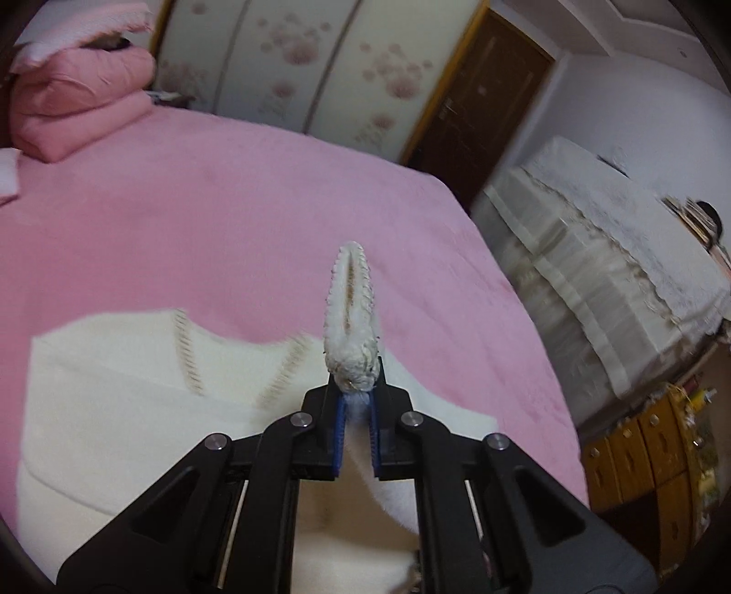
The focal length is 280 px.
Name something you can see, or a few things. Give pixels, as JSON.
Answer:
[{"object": "white fluffy cardigan", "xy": [128, 393]}, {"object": "dark door", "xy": [480, 105]}, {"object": "pink bedspread", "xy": [229, 192]}]

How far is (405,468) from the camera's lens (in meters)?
0.062
